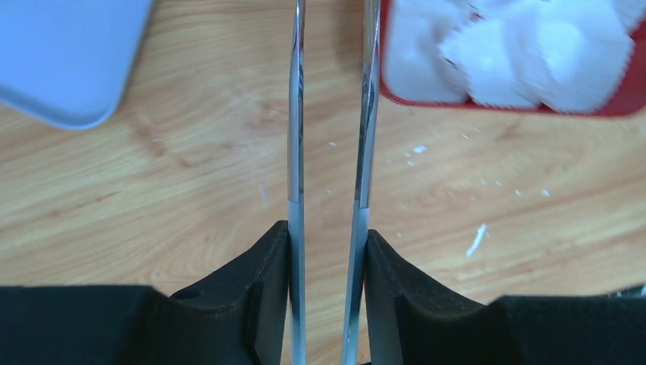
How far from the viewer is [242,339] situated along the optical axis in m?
0.068

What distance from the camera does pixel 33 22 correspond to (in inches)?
9.01

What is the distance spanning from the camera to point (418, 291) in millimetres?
78

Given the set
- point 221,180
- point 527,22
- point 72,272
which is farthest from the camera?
point 72,272

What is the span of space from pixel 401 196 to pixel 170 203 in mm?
191

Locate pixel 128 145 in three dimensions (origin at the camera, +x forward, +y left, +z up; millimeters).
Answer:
(264, 147, 28)

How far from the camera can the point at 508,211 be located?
0.306 m

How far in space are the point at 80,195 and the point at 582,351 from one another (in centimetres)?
32.6

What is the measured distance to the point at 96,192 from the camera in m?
0.276

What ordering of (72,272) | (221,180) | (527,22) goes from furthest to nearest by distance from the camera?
(72,272) > (221,180) > (527,22)

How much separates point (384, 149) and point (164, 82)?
0.171 metres

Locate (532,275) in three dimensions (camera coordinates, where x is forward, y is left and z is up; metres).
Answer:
(0.333, -0.207, -0.091)

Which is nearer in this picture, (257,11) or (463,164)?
(257,11)

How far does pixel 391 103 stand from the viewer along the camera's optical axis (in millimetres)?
266

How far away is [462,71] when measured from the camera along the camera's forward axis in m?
0.228

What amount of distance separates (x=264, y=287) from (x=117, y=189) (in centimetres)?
24.2

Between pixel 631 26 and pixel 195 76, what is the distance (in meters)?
0.305

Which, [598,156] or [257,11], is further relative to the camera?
[598,156]

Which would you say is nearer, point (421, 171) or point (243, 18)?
point (243, 18)

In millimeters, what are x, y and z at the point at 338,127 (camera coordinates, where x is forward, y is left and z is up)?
(270, -12, 43)

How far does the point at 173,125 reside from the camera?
0.857 ft

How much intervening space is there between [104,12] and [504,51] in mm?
266

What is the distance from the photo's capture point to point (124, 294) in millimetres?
36
